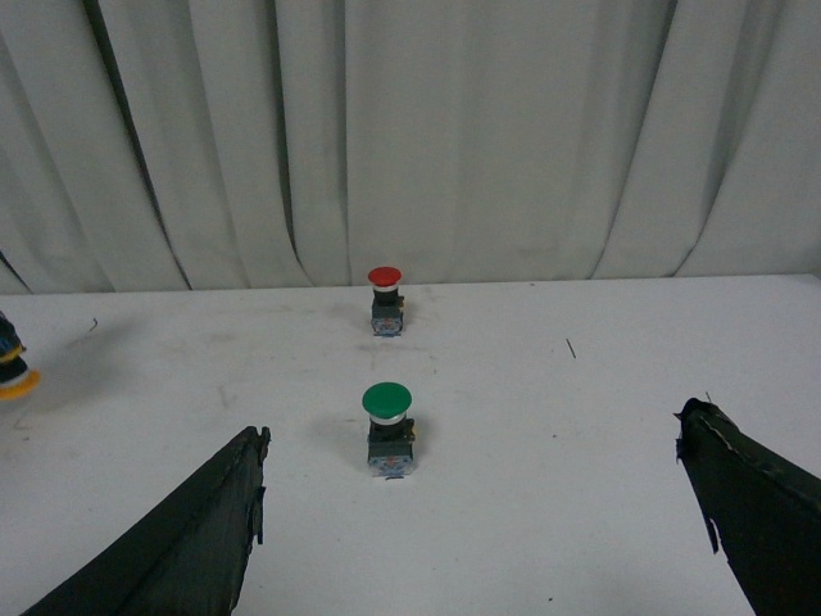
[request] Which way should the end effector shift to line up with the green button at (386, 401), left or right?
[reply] left
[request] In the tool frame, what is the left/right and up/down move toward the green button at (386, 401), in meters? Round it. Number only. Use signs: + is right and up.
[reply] (-0.03, -0.18)
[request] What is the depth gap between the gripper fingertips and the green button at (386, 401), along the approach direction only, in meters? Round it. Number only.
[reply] 0.23
